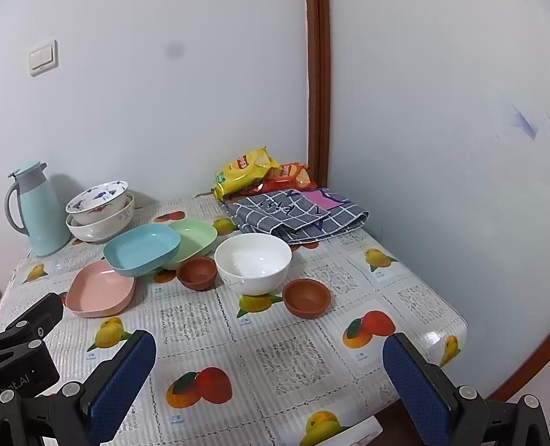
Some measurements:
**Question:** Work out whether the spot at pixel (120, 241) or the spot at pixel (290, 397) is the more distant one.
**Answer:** the spot at pixel (120, 241)

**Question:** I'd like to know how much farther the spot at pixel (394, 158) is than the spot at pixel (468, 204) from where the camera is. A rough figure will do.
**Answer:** 17 centimeters

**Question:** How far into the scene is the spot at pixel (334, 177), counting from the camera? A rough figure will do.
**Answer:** 87 centimeters

